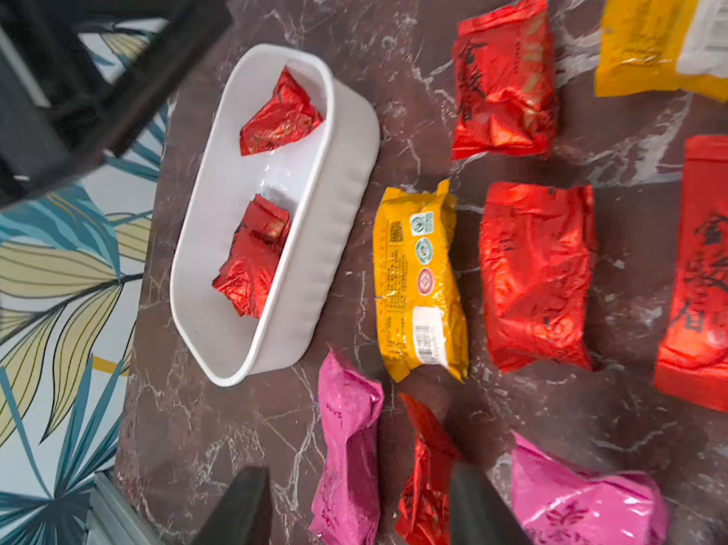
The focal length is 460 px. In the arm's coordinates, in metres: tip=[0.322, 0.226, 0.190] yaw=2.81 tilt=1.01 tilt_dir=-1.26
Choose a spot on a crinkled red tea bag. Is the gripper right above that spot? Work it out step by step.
Crinkled red tea bag: at (505, 39)
Spot straight below the gripper: (620, 422)
Error right in the image ≈ -0.021 m
Error up in the image ≈ 0.189 m
Image right, in the arm's axes = (cos(yaw), sin(yaw)) = (cos(2.81), sin(2.81)) = (-0.946, 0.326)
Image up, in the arm's axes = (-sin(yaw), cos(yaw)) = (-0.326, -0.946)
Move = error right × image right + error up × image up = -0.021 × (-0.946, 0.326) + 0.189 × (-0.326, -0.946) = (-0.042, -0.186) m
Goal = tip + move = (0.322, 0.226) + (-0.042, -0.186) = (0.280, 0.040) m
Length of the move = √((-0.042)² + (-0.186)²) = 0.191 m
Lined up (within 0.02 m)? 0.191 ≥ 0.02, so no
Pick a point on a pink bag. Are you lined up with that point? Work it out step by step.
Pink bag: at (347, 501)
Spot straight below the gripper: (620, 422)
Error right in the image ≈ -0.148 m
Error up in the image ≈ -0.050 m
Image right, in the arm's axes = (cos(yaw), sin(yaw)) = (cos(2.81), sin(2.81)) = (-0.946, 0.326)
Image up, in the arm's axes = (-sin(yaw), cos(yaw)) = (-0.326, -0.946)
Move = error right × image right + error up × image up = -0.148 × (-0.946, 0.326) + (-0.050) × (-0.326, -0.946) = (0.156, -0.001) m
Goal = tip + move = (0.322, 0.226) + (0.156, -0.001) = (0.478, 0.225) m
Length of the move = √(0.156² + (-0.001)²) = 0.156 m
Lined up (within 0.02 m)? 0.156 ≥ 0.02, so no
